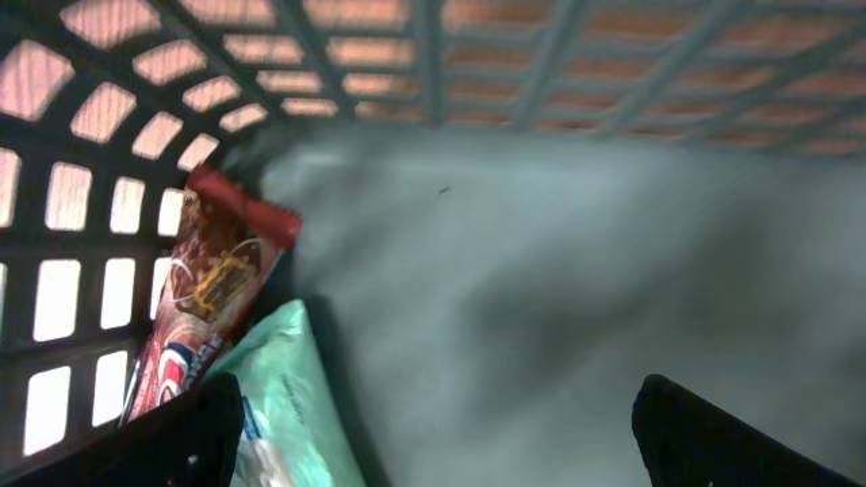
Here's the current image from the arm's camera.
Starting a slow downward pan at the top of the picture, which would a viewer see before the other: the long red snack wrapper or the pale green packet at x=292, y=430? The long red snack wrapper
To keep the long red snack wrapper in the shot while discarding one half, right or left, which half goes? Right
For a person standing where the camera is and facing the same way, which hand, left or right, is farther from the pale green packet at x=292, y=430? Right
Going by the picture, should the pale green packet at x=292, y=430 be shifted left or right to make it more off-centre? Left
